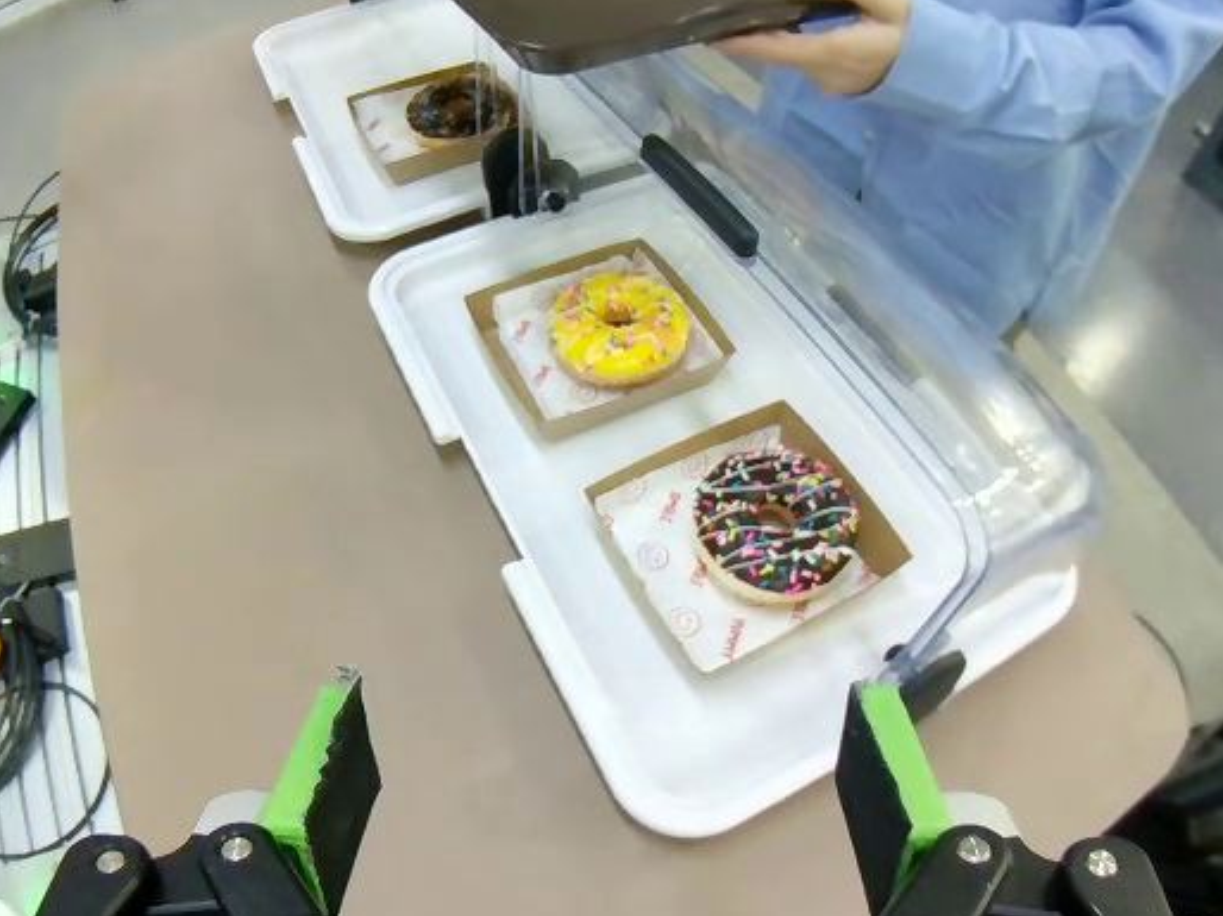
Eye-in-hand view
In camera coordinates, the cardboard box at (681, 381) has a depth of 54 cm.
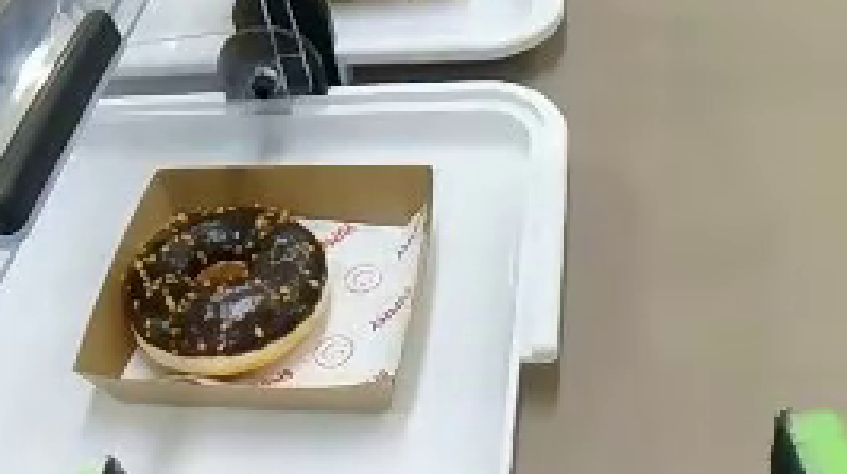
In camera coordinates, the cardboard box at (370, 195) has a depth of 55 cm.
